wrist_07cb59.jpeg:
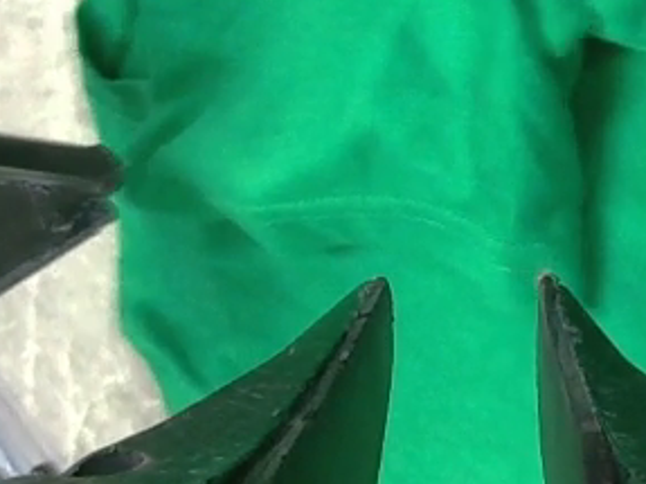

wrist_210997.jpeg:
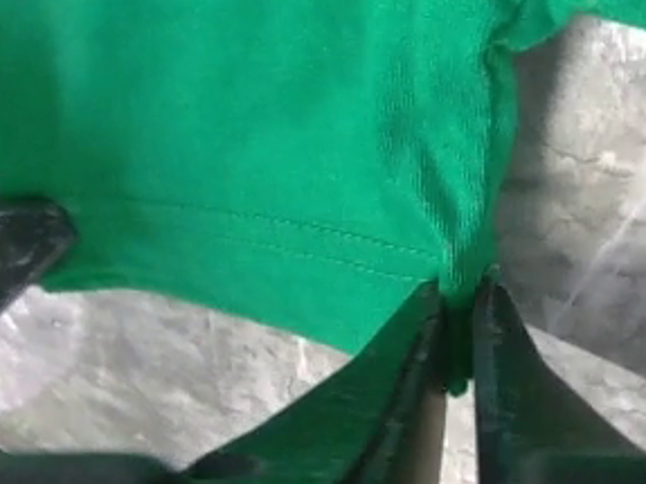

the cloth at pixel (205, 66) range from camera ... 17cm.
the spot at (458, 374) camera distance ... 14cm.
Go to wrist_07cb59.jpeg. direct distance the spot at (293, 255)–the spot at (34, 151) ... 9cm.
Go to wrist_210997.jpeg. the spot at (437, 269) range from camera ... 15cm.
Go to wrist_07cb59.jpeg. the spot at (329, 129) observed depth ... 21cm.
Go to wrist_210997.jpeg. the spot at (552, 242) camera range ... 14cm.
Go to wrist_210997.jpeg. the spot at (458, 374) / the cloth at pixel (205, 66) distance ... 7cm.
